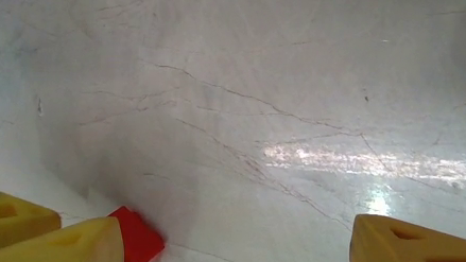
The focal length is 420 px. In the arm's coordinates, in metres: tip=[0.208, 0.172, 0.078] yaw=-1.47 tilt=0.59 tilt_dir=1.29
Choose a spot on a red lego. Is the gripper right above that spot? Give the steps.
Red lego: pixel (144, 245)
Where the gripper would land: (336, 137)
Offset right in the picture ≈ -0.092 m
Offset up in the picture ≈ -0.073 m
Picture right, in the arm's axes = (cos(yaw), sin(yaw)) = (cos(-1.47), sin(-1.47)) = (0.101, -0.995)
Picture up, in the arm's axes = (-sin(yaw), cos(yaw)) = (0.995, 0.101)
Move = offset right × picture right + offset up × picture up = -0.092 × (0.101, -0.995) + (-0.073) × (0.995, 0.101) = (-0.082, 0.084) m
New position = tip + move = (0.208, 0.172) + (-0.082, 0.084) = (0.126, 0.256) m
Distance to move = √((-0.082)² + 0.084²) = 0.117 m
Lined up (within 0.02 m)? 0.117 ≥ 0.02, so no
